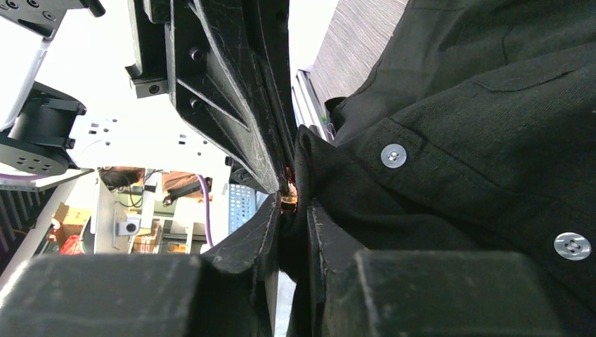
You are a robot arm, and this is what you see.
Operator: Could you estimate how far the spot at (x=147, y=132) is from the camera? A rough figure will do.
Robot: 40 centimetres
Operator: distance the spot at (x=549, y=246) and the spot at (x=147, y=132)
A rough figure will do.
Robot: 42 centimetres
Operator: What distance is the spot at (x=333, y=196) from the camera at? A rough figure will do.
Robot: 14 centimetres
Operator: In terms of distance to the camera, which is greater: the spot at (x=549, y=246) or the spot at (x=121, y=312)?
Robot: The spot at (x=549, y=246)
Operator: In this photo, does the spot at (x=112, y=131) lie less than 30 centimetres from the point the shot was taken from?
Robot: No
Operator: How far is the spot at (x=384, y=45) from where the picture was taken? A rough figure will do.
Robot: 38 centimetres
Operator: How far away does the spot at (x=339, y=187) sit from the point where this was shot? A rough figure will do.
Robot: 14 centimetres
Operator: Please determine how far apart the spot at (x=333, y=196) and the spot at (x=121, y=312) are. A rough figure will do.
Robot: 12 centimetres
